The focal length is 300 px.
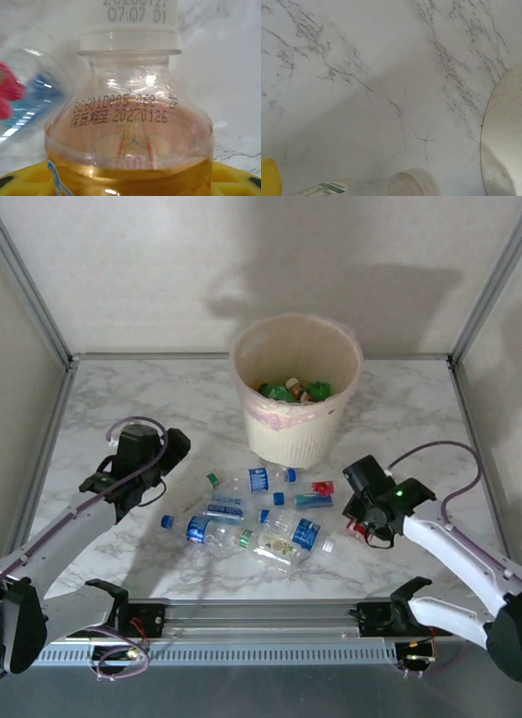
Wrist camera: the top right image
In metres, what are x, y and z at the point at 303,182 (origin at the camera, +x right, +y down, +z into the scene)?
(-0.061, 0.059, 0.213)

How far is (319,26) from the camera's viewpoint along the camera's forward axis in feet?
0.73

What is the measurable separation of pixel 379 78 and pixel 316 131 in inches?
2.67

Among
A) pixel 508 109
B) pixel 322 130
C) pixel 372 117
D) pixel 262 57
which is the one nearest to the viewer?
pixel 262 57

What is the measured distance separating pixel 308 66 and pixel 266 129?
53 mm

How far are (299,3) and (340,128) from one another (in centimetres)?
9.7

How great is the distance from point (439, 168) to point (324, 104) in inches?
5.01

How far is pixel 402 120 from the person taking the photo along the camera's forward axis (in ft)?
0.86

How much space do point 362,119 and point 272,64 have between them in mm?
79

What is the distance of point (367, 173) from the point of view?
241mm

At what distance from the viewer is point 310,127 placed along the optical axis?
218 mm

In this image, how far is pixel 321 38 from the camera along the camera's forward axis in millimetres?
225

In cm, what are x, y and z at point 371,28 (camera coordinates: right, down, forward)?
(-1.7, -5.8, 24.8)

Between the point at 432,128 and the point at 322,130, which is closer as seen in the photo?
the point at 322,130

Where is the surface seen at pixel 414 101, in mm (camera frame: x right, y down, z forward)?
(21, 3, 269)

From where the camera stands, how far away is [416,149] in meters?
0.27

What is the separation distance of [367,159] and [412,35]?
0.387ft

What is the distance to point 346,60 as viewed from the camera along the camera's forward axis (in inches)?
9.23

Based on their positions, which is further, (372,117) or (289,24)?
(372,117)

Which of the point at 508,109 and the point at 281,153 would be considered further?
the point at 508,109

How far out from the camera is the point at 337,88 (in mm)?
230

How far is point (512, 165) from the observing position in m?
0.28

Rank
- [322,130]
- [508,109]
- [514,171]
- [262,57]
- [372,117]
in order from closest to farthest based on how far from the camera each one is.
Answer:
[262,57] → [322,130] → [372,117] → [514,171] → [508,109]
